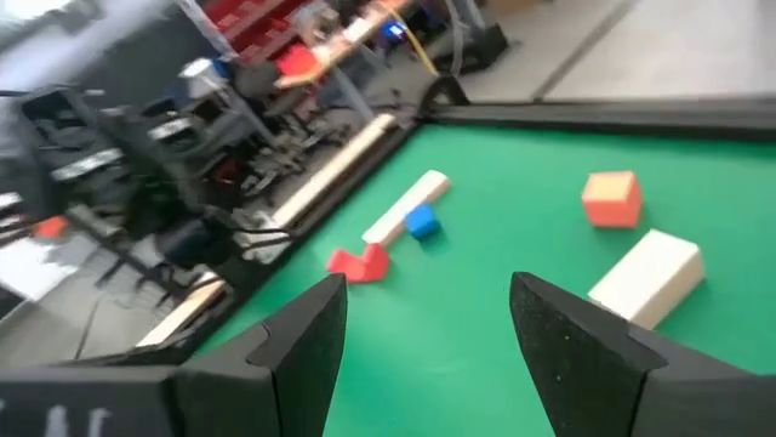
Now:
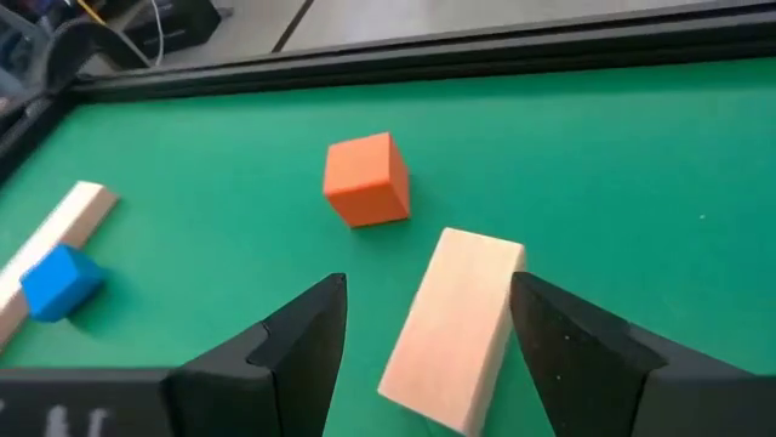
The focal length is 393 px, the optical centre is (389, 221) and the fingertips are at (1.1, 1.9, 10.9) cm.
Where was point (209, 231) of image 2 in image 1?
[503, 211]
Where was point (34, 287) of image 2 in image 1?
[411, 218]
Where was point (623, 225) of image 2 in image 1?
out of view
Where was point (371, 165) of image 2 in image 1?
[616, 190]
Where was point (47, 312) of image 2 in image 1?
[416, 232]
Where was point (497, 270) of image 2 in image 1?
[674, 256]
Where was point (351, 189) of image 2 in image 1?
[599, 201]
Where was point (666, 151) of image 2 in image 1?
out of view
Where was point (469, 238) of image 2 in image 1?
[663, 237]
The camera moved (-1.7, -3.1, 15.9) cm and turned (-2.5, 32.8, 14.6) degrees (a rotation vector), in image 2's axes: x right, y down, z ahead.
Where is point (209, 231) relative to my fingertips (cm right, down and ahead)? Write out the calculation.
Same point in image 1: (503, 211)
Lens distortion: small
With the camera's turn undone = (503, 211) rotated by (2.5, -32.8, -14.6) degrees = (265, 194)
Shift in x = 265 - 209 = 56 px
Pixels from centre = 265 - 389 = -124 px
Depth = (focal length * move right - pixels from centre * move ahead) / shift = (393 * (-1.7) - (-124) * 15.9) / 56 = (-668.1 - (-1971.6)) / 56 = 1303.5 / 56 = 23.3 cm
Right of the camera = (x - centre x) * depth / focal length = (209 - 389) * 23.3 / 393 = -10.7 cm
Down from the camera = (y - centre y) * depth / focal length = (231 - 221) * 23.3 / 393 = 0.6 cm
From the fingertips = (right, down, depth) - fingertips = (-10.7, 0.6, 23.3) - (1.1, 1.9, 10.9) = (-11.8, -1.3, 12.4) cm
Would closing now pinch that exact spot? no
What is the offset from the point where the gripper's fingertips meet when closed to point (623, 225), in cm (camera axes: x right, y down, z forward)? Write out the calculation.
Same point in image 1: out of view, so can't triangulate
Estimated depth: about 14.9 cm
Right of the camera = (x - centre x) * depth / focal length = (623 - 389) * 14.9 / 393 = 8.9 cm
Down from the camera = (y - centre y) * depth / focal length = (225 - 221) * 14.9 / 393 = 0.2 cm
From the fingertips = (right, down, depth) - fingertips = (8.9, 0.2, 14.9) - (1.1, 1.9, 10.9) = (7.8, -1.7, 4.0) cm
Would closing now pinch that exact spot? no
